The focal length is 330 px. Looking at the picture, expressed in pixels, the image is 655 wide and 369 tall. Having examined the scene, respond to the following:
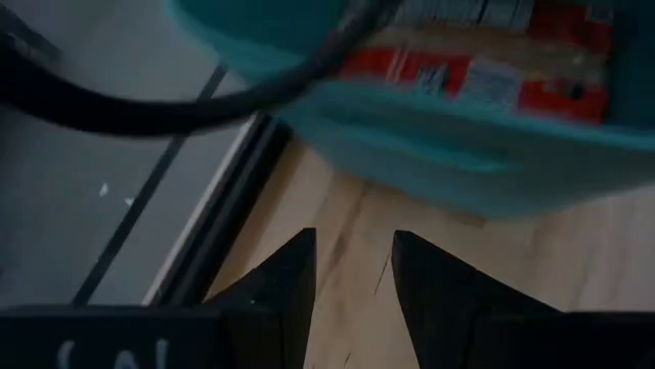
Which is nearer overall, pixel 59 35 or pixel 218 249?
pixel 218 249

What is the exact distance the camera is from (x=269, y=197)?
21.7cm

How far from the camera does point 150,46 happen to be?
1677 mm

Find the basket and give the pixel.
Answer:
(440,145)

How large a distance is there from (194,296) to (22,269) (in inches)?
68.92

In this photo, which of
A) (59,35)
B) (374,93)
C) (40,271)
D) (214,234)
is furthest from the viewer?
(59,35)

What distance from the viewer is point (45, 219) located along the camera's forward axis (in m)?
1.47

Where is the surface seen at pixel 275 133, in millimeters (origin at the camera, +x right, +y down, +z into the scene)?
(-35, -35, 216)

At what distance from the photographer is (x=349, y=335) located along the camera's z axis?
0.568 feet

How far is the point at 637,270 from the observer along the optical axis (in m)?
0.15

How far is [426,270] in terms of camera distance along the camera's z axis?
0.258 ft

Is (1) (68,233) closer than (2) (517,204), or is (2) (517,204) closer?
(2) (517,204)

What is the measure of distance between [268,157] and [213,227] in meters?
0.06

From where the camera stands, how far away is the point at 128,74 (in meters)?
1.66

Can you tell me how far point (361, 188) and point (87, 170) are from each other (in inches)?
67.54

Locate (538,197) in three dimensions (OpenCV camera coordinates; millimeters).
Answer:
(78, 4, 122)

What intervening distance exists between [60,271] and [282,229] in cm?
157.6

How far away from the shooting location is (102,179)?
4.730ft
